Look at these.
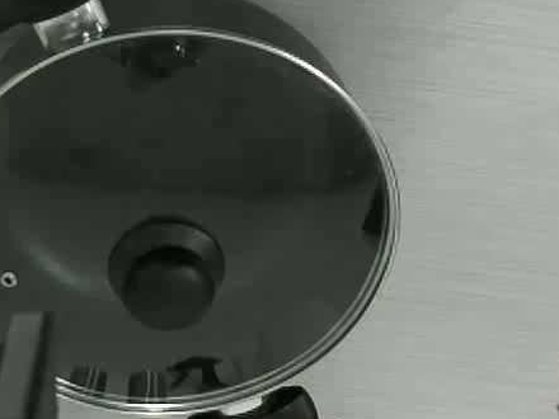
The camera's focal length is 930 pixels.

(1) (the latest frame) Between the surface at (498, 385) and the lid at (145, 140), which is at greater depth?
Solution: The surface at (498, 385)
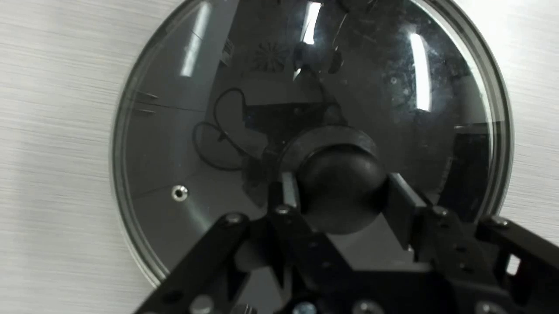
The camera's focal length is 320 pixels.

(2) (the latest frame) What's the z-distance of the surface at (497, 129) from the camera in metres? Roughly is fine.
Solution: 0.20 metres
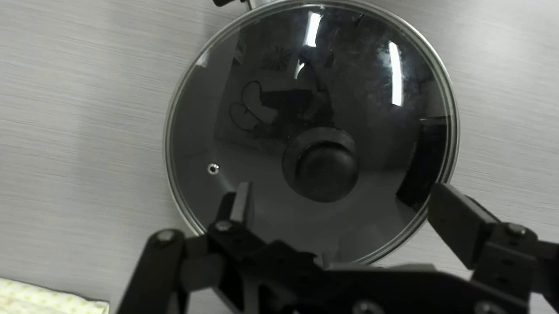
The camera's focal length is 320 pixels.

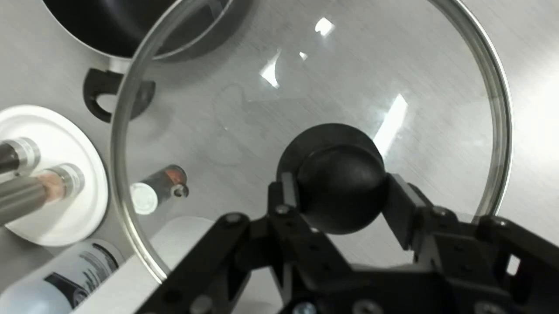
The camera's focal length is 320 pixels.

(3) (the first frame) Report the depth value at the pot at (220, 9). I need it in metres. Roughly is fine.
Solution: 0.48 metres
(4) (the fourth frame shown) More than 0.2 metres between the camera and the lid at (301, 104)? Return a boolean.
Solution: True
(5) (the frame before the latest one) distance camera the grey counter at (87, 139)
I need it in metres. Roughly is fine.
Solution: 0.37 metres
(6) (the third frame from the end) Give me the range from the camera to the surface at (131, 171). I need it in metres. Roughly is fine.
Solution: 0.20 metres
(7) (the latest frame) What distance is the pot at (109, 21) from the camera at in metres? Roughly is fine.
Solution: 0.43 metres
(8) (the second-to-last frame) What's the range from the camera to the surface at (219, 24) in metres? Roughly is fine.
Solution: 0.34 metres
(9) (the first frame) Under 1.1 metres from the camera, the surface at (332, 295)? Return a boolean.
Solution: True
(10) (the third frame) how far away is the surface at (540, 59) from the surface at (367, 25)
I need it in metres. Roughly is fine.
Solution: 0.27 metres
